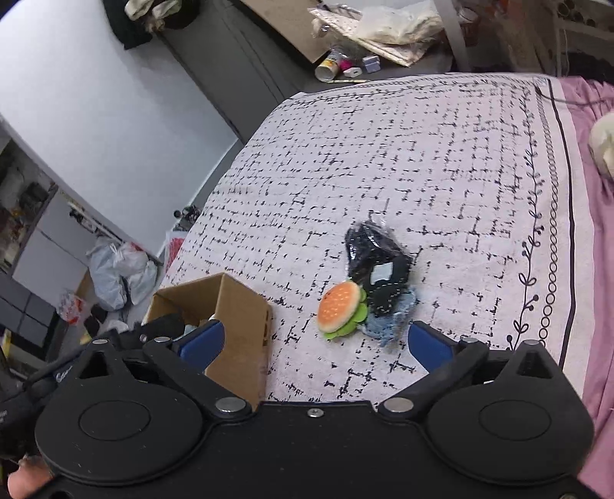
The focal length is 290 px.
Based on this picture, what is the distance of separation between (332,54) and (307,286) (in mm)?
776

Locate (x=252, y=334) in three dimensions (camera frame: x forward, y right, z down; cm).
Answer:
(30.8, -7.0, 9.1)

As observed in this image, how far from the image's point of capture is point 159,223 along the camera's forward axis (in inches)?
54.12

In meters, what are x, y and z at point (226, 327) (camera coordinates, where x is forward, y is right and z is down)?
(0.279, -0.091, 0.076)

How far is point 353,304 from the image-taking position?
27.1cm

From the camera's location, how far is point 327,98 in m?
0.603

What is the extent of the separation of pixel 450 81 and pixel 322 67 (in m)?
0.459

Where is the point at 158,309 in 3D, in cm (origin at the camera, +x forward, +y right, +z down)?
(36.1, -22.4, 8.0)

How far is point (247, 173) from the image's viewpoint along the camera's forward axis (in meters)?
0.574

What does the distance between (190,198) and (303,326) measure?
143.1 cm

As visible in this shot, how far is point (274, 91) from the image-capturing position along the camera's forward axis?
128.7 cm

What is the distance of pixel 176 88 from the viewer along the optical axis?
1.280 metres

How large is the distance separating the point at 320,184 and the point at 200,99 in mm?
1449

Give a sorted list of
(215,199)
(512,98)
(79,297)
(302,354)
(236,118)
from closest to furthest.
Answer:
(302,354) < (512,98) < (215,199) < (236,118) < (79,297)

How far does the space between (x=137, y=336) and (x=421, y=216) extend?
0.306 m

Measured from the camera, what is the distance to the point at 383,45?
1.995ft

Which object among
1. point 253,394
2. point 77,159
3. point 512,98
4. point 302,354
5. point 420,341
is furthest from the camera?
point 77,159

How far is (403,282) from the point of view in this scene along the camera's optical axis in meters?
0.256

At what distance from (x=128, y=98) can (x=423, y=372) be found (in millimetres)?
1610

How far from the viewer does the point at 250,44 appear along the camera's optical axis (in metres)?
1.052

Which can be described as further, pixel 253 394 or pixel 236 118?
pixel 236 118

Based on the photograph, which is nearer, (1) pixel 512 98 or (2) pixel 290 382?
(2) pixel 290 382

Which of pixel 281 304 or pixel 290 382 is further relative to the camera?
pixel 281 304
